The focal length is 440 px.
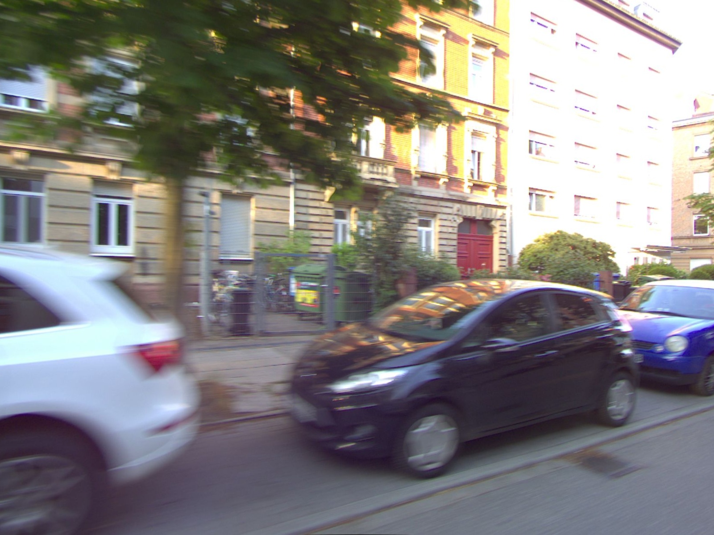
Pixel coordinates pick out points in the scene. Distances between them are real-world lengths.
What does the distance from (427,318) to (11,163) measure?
41.5ft

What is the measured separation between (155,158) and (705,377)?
710 centimetres

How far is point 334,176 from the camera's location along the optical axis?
5.94 metres

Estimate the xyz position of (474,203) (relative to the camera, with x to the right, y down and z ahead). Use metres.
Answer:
(5.41, -2.85, 20.23)

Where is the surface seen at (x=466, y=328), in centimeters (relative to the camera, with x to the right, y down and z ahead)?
(90, 49, 362)

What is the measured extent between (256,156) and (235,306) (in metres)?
3.50

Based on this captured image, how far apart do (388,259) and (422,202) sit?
969cm

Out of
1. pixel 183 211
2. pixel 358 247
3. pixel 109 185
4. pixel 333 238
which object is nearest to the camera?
pixel 183 211

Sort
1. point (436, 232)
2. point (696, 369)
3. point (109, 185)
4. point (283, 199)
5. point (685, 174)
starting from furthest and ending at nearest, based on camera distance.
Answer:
point (685, 174) → point (436, 232) → point (283, 199) → point (109, 185) → point (696, 369)

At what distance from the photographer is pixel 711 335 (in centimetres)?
581

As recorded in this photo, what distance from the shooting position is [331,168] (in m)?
5.75

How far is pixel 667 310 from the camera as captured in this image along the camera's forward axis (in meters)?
6.30

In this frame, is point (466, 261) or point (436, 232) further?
point (466, 261)

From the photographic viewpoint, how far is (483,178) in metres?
20.2

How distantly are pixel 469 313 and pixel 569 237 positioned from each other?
56.3 feet

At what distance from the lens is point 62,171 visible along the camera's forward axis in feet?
40.3

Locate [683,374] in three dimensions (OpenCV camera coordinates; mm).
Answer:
(4228, 1328, 5650)

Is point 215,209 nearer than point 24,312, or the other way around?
point 24,312

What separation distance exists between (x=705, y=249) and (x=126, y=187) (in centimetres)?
4608

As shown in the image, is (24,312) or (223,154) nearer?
(24,312)

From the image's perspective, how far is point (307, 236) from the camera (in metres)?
15.8

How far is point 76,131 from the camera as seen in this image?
4908 millimetres

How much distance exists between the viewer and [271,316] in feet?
37.7
